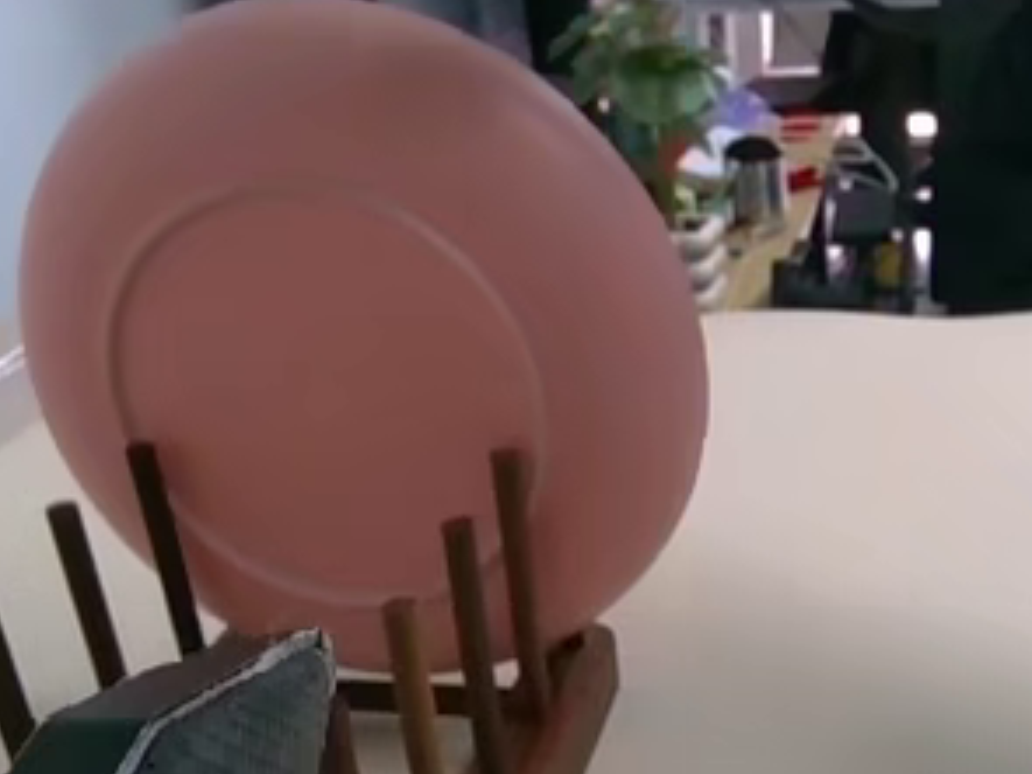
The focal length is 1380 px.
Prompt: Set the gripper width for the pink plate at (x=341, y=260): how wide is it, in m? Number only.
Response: 0.183

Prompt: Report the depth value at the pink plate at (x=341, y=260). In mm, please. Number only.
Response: 342

